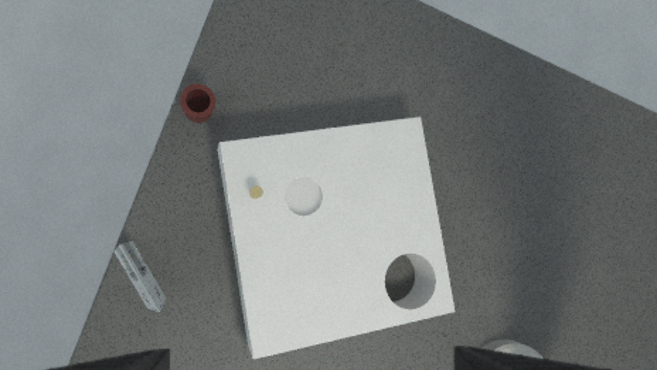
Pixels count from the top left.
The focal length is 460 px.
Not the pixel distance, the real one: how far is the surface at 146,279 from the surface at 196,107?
15.9cm
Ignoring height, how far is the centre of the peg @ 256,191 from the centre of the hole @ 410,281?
16.1cm
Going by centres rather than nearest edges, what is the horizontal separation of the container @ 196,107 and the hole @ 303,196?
12.3cm
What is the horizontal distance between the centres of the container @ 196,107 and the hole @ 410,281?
24.7cm
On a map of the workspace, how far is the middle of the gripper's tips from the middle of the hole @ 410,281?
15.4cm
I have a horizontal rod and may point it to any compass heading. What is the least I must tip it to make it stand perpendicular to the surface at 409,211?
90 deg
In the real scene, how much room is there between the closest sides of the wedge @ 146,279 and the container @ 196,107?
11.8cm
